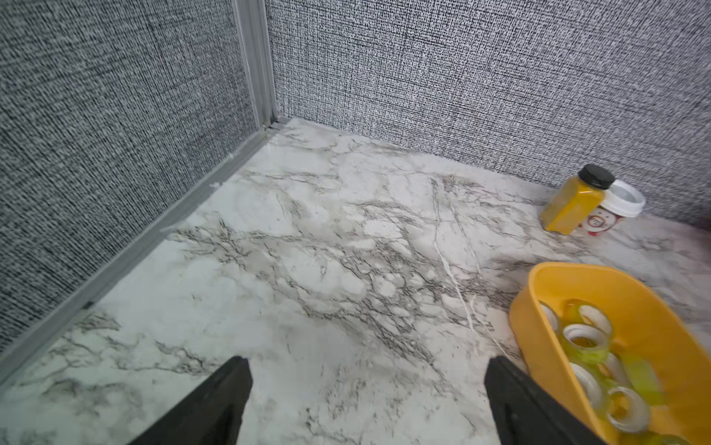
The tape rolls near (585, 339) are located 319 mm from the end effector's fingertips.
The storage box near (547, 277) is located 277 mm from the end effector's fingertips.
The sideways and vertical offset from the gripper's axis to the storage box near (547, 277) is 206 mm right and 86 mm down.
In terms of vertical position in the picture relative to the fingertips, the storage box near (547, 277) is further up.
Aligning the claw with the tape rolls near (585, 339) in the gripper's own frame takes 251 mm right and 145 mm down.
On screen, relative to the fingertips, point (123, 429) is lower.
